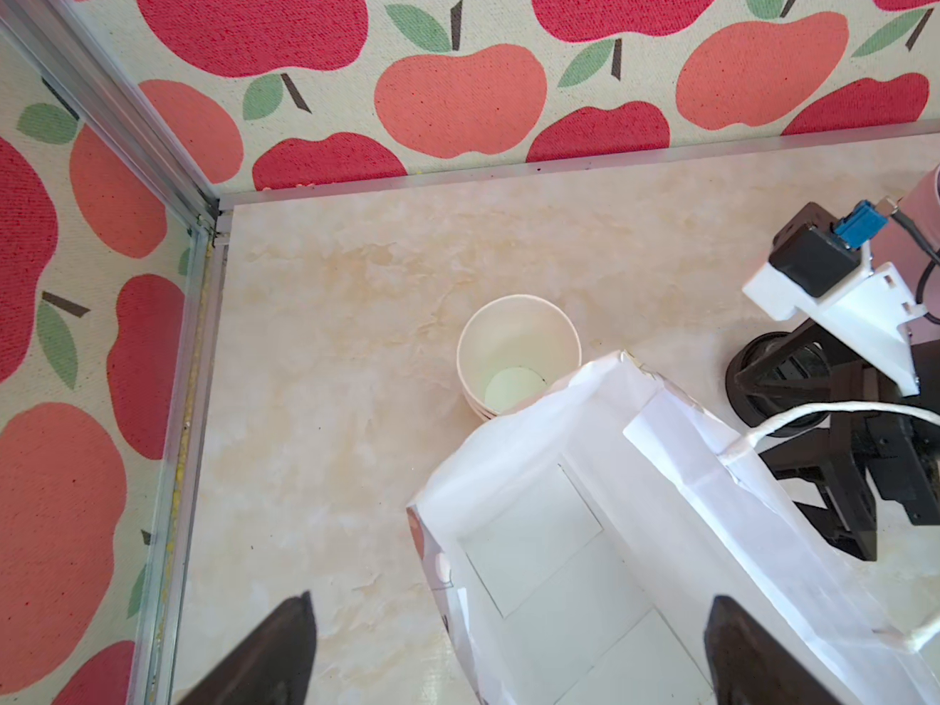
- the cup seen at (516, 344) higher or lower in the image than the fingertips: higher
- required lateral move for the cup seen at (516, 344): right
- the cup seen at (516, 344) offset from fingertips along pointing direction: 29.8 cm
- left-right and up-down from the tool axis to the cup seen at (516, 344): right by 1.2 cm; down by 9.2 cm
